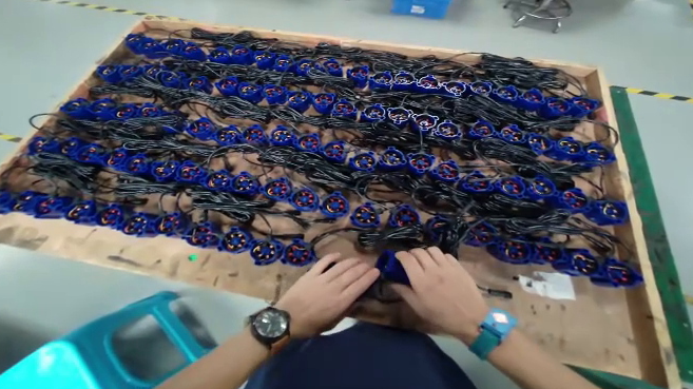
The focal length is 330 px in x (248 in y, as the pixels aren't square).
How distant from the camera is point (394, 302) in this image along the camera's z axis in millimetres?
577

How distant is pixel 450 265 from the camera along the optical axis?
19.99 inches

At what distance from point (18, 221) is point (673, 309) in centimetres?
115.6

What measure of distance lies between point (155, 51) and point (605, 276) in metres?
1.04

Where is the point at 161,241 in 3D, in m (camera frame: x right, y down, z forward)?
(-0.322, 0.099, 0.626)

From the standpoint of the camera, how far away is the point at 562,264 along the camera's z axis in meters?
0.58

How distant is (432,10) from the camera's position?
1.72 m

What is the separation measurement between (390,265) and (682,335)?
1.688ft

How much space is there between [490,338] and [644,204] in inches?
20.60

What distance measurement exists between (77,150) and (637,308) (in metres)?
1.00

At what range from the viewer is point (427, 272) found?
0.49 meters

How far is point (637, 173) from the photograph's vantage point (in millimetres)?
703

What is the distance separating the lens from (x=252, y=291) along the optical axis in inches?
23.88

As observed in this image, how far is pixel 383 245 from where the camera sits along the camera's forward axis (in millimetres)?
586

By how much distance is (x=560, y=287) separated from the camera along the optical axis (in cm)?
60.3

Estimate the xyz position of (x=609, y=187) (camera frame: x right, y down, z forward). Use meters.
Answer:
(0.473, -0.024, 0.624)

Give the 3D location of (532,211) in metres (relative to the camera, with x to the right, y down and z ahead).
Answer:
(0.333, 0.031, 0.637)

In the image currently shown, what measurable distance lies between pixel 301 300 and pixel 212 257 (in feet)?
0.65
